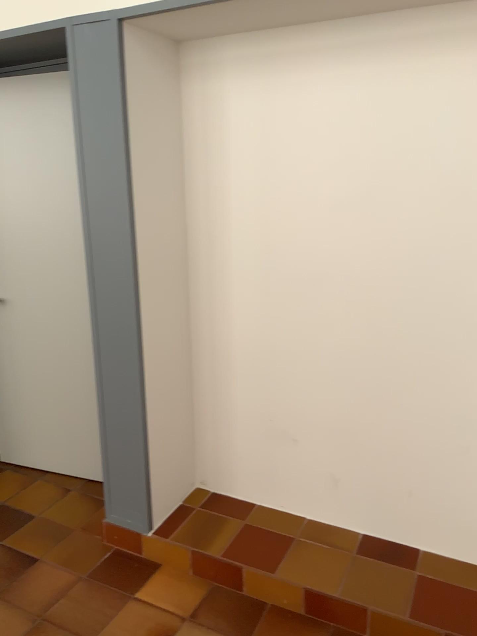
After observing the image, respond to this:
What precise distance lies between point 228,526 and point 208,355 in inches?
30.1

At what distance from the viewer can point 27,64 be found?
7.85ft

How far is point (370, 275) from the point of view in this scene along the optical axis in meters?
2.03

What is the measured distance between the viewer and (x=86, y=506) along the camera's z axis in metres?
2.66

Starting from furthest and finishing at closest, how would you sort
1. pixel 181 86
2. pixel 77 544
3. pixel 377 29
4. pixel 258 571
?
pixel 77 544 > pixel 181 86 > pixel 258 571 > pixel 377 29

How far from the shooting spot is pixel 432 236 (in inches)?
74.4

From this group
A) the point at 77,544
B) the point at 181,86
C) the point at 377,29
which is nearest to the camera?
the point at 377,29

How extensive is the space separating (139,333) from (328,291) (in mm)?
788

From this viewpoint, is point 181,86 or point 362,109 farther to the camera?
point 181,86

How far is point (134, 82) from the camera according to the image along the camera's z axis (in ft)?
6.49

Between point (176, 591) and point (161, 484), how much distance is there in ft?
1.57

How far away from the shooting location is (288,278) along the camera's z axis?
218 cm

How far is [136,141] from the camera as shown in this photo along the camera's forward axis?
2.04 meters

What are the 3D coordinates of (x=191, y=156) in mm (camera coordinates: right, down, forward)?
(-197, -659, 2244)

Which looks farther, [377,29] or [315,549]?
[315,549]

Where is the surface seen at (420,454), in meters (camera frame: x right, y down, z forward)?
(0.72, 0.57, 2.09)

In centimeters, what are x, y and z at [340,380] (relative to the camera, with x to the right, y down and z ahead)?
(42, 29, 217)

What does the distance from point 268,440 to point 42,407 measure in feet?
4.31

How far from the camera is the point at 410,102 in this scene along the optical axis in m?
1.83

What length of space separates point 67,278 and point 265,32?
4.82 feet

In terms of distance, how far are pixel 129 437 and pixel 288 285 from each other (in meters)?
0.93

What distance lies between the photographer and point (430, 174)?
1.85m

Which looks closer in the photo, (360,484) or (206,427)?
(360,484)
